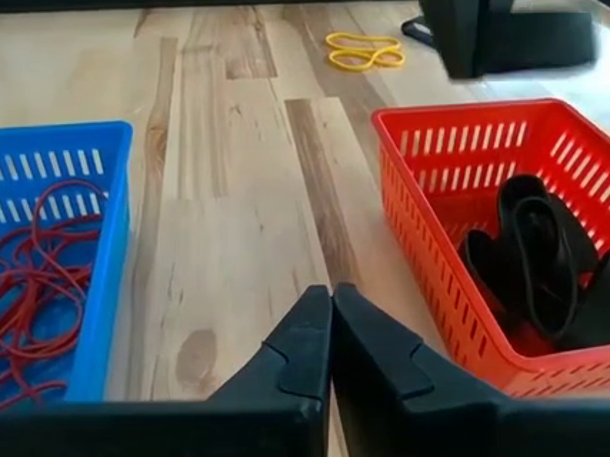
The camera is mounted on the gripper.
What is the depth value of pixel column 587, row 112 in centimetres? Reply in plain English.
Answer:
From where the picture was taken, pixel column 587, row 112 is about 36.7 cm away.
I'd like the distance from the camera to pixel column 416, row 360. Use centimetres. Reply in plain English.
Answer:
The estimated depth of pixel column 416, row 360 from the camera is 6.9 cm.
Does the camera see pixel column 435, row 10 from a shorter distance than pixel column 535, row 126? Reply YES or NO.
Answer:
YES.
